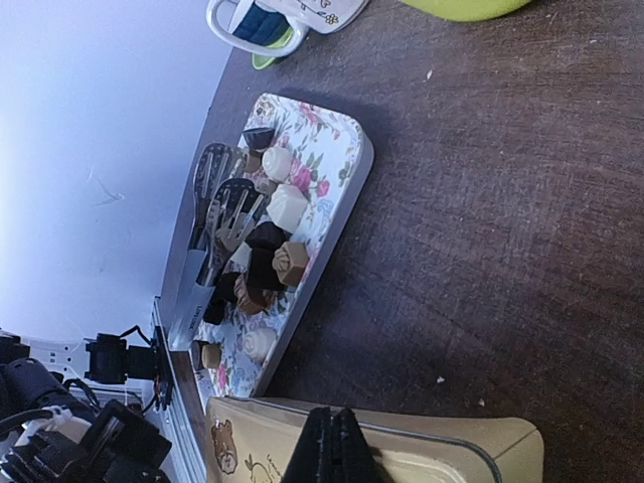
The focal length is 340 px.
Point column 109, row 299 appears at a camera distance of 67.0 cm.
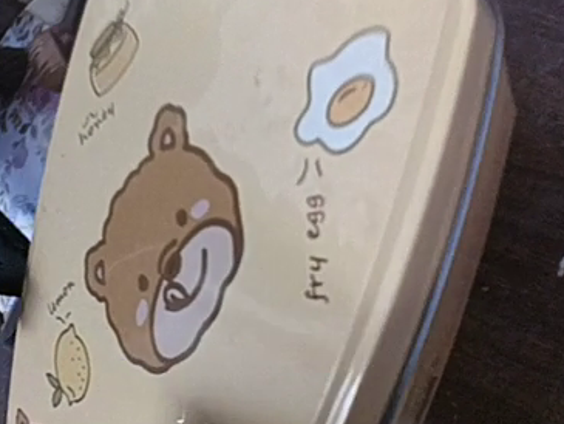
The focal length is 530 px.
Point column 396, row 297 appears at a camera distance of 8.1 cm.
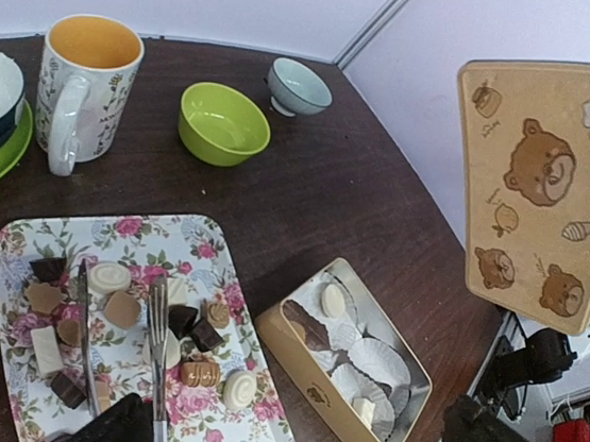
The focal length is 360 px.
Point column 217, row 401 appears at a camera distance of 26.9 cm.
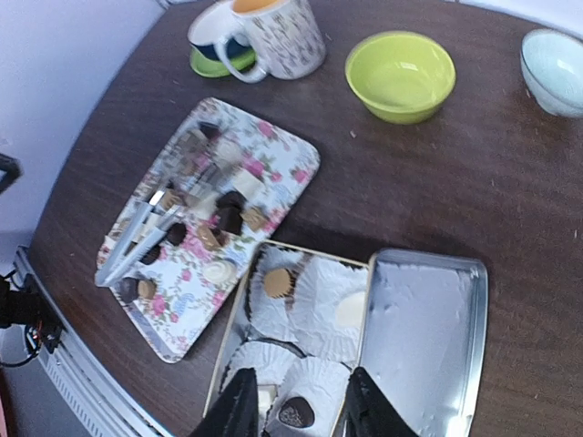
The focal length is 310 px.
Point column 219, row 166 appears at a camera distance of 36.2 cm.
